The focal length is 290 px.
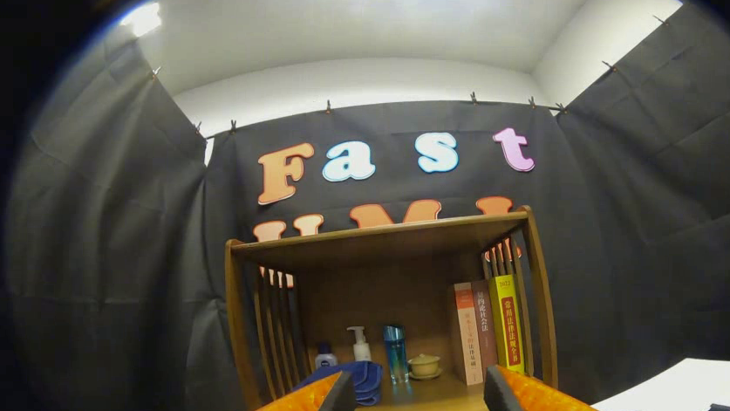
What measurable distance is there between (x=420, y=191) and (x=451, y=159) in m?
0.28

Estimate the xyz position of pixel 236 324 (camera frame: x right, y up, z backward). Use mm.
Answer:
(-262, -246, -474)

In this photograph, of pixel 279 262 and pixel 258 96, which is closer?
pixel 279 262

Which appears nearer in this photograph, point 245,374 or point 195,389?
point 245,374

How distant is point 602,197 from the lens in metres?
1.22

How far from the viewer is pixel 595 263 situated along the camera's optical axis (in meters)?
1.09

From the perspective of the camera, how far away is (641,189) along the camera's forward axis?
94.7 cm

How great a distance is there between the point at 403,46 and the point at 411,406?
3.22 meters

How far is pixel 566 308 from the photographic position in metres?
1.00

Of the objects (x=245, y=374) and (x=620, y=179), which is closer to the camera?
(x=245, y=374)

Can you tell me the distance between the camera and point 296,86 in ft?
7.91

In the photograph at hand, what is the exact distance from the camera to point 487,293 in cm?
61.0

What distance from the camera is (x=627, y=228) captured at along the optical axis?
3.299 ft

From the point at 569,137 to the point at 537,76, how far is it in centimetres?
156.9

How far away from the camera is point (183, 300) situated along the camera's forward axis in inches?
38.84

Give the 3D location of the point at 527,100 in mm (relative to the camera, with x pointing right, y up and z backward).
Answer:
(1168, 1001, -1814)

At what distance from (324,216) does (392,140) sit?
1.960 feet

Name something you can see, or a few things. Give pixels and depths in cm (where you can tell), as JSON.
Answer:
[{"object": "blue cloth", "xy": [365, 380], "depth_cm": 53.9}, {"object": "small bottle", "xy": [325, 358], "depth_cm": 71.6}, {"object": "countertop", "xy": [426, 410], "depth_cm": 42.3}, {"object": "blue bottle", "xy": [395, 353], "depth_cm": 69.8}, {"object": "pump bottle", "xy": [360, 345], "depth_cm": 73.4}, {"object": "white table", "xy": [687, 393]}]
